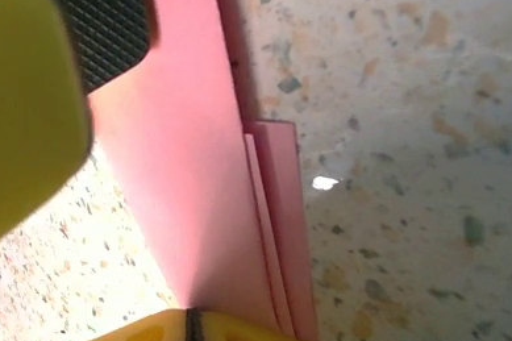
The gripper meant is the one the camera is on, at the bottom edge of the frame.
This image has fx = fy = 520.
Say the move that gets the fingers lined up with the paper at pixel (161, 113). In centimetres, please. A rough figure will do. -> 1 to the left, 4 up
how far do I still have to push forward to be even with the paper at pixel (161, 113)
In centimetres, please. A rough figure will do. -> 1
